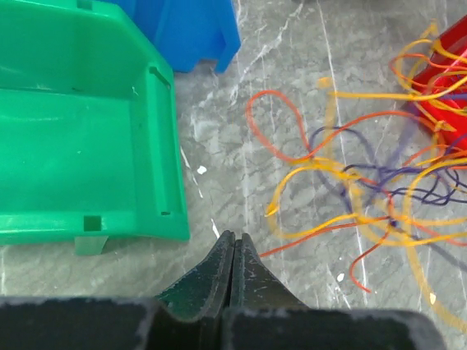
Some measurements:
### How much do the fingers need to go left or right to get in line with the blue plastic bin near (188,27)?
left 3.6 cm

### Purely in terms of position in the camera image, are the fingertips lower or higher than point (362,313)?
higher

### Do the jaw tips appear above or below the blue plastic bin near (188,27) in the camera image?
below

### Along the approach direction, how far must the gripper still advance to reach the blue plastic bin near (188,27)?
~14.7 cm

